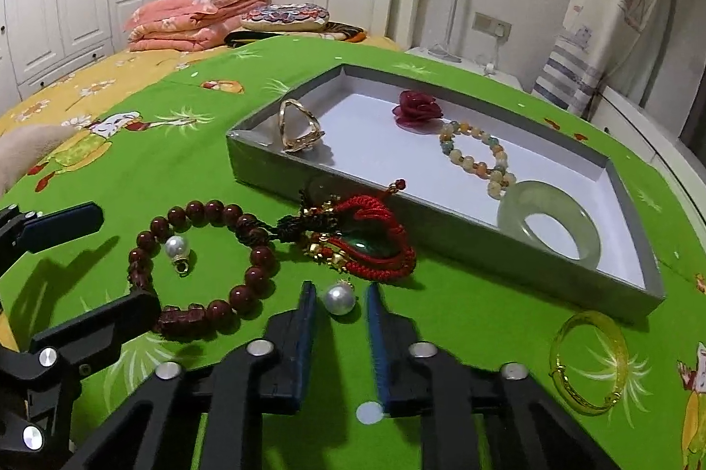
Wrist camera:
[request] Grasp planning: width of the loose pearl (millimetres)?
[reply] Somewhere near 14 millimetres.
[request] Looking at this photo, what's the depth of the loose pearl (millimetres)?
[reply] Around 121 millimetres.
